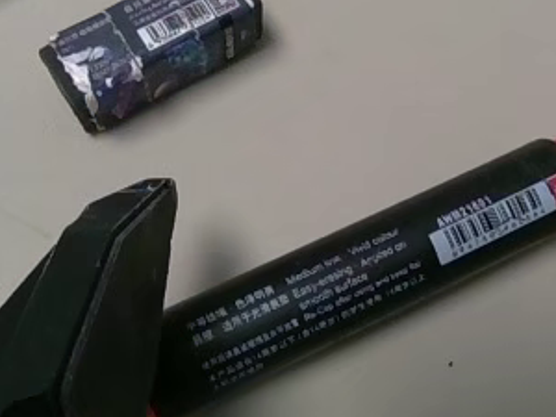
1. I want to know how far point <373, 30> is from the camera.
15.3 cm
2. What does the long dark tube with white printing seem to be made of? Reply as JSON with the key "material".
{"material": "plastic"}
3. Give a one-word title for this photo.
Stationery
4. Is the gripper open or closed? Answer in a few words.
Can't tell from this view
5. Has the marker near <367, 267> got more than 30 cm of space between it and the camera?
No
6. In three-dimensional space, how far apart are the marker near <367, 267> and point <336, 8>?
5.9 cm
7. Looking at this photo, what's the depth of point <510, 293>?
13.9 cm
